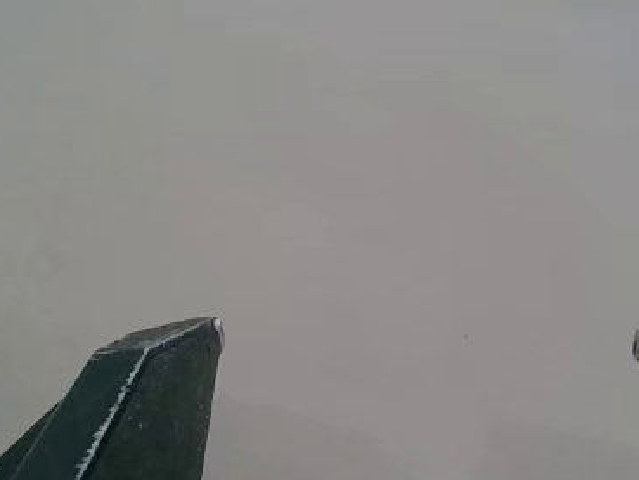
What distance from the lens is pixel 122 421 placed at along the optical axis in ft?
0.216

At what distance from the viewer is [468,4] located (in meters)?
0.332

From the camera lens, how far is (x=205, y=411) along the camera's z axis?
0.091m

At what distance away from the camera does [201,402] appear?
91 millimetres

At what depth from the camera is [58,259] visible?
0.513ft

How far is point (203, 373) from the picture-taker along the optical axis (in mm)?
92

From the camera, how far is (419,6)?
12.45 inches

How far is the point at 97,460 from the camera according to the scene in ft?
0.200

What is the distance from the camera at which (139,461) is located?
0.068 meters
